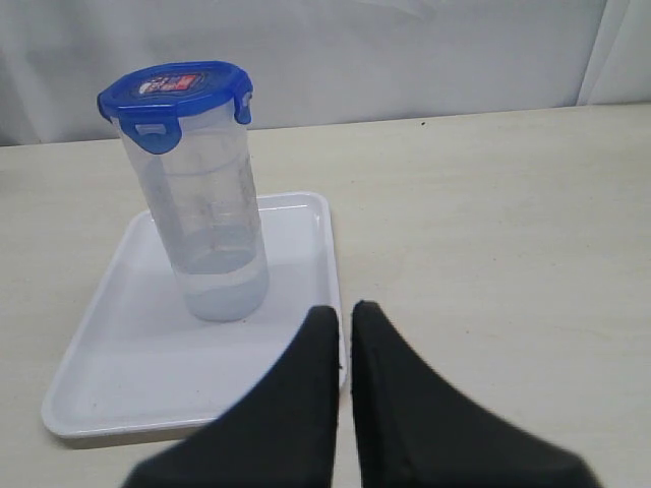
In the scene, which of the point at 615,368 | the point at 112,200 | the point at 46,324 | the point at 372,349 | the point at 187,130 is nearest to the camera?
the point at 372,349

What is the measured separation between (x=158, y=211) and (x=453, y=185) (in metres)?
0.319

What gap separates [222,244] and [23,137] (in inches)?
21.38

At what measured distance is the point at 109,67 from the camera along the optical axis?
2.159 feet

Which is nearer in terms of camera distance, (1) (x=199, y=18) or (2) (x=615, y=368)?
(2) (x=615, y=368)

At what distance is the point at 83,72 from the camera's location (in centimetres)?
66.3

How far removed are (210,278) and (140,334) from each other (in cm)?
7.8

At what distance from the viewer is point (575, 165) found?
542mm

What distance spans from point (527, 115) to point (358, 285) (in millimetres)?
393

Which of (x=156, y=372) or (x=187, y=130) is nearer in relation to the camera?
(x=187, y=130)

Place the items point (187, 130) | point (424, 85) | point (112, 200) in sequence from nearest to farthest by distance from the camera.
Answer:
point (187, 130), point (112, 200), point (424, 85)

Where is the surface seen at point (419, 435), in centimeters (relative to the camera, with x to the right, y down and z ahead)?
(1.2, 2.6, 6.2)

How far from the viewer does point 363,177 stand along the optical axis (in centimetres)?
55.9

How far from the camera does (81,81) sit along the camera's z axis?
0.671 m

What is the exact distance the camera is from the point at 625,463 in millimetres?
274

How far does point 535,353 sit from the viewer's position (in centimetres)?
34.0

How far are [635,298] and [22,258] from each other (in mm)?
531

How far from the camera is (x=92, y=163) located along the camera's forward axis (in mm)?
651

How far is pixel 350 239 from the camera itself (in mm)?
464

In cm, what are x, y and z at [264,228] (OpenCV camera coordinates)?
(-5.9, 0.3, 48.8)

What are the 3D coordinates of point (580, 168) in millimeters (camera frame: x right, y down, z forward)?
(271, -61, 537)

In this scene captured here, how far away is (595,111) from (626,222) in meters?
0.257

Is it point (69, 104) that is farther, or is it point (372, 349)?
point (69, 104)
